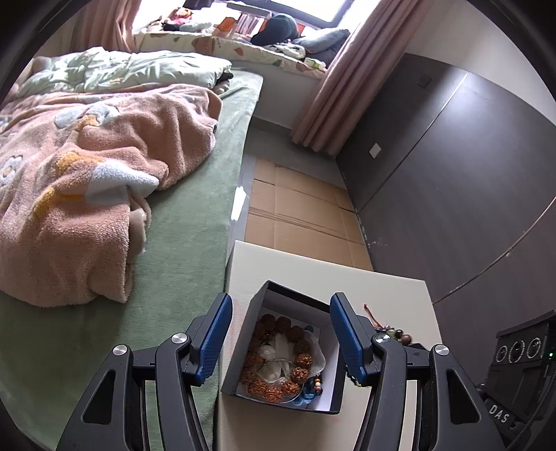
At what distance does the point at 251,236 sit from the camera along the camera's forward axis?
2.878 feet

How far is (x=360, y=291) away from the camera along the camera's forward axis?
32.1 cm

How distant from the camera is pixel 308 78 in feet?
3.88

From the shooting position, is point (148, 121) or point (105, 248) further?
point (148, 121)

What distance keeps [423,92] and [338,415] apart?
143.6 centimetres

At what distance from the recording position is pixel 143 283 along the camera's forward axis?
0.20m

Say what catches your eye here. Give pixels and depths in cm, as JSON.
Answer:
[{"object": "box", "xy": [278, 350], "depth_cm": 19.8}]

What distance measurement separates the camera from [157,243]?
0.23 metres

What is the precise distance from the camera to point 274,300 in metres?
0.22

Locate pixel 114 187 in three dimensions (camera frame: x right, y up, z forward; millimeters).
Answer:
(-180, 58, 175)

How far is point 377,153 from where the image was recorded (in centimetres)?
117.6

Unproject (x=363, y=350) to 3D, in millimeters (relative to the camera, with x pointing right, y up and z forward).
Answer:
(33, -44, 73)

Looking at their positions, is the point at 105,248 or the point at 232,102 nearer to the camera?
the point at 105,248

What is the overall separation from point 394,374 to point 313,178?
4.559ft

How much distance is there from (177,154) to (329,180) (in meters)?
1.28

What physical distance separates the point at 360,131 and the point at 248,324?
5.368 feet

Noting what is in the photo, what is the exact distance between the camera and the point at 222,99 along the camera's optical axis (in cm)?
59.0

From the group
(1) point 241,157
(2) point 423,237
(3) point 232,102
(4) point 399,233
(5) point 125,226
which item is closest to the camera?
(5) point 125,226
